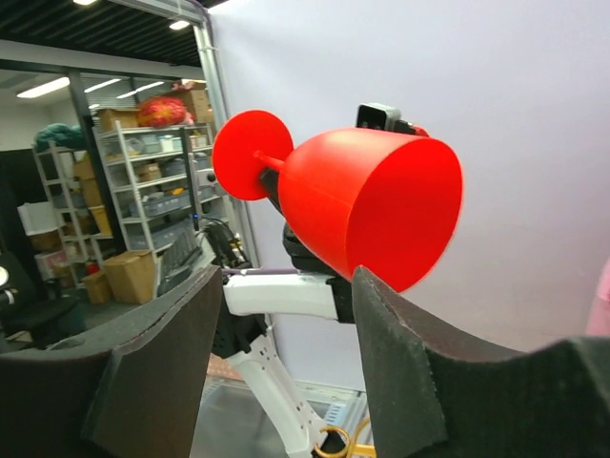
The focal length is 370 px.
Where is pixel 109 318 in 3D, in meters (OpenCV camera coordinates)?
(-1.903, 0.902, 3.627)

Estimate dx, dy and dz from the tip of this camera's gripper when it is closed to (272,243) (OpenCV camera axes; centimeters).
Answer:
(-6.6, 2.2, 74.0)

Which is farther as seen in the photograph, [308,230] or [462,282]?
[462,282]

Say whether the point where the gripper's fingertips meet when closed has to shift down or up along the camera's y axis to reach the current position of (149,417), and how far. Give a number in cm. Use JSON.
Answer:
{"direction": "down", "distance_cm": 2.2}

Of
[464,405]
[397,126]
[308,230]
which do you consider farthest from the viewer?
[397,126]

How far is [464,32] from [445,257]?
0.395m

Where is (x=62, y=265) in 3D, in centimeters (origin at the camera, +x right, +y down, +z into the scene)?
(-272.6, 44.5, 417.6)

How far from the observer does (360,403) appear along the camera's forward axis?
0.859 metres

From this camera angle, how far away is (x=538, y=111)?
0.588 m

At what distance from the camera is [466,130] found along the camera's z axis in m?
0.642

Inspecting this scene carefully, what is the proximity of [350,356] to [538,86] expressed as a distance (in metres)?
0.662

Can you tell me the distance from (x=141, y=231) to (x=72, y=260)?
2.892 feet

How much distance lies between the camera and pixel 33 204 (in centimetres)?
402.7

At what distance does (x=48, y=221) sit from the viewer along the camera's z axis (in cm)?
411.7

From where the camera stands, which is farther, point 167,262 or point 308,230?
point 167,262

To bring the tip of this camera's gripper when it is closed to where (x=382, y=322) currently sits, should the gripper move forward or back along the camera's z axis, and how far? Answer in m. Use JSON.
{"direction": "back", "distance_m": 0.051}

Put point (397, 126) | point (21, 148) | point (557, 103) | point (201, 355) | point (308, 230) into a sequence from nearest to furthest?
point (201, 355) < point (308, 230) < point (397, 126) < point (557, 103) < point (21, 148)

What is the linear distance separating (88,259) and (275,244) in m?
4.109

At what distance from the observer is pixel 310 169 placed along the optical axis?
208 millimetres

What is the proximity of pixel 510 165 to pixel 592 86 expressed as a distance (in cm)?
15.4

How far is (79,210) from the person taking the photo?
13.616 feet

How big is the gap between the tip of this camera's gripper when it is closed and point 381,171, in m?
0.072

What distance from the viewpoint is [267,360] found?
23.21 inches

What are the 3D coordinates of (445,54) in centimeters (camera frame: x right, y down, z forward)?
(24.3, -29.1, 62.3)

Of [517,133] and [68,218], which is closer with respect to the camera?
[517,133]

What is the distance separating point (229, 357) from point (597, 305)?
0.509 m

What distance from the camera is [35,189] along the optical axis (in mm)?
4107
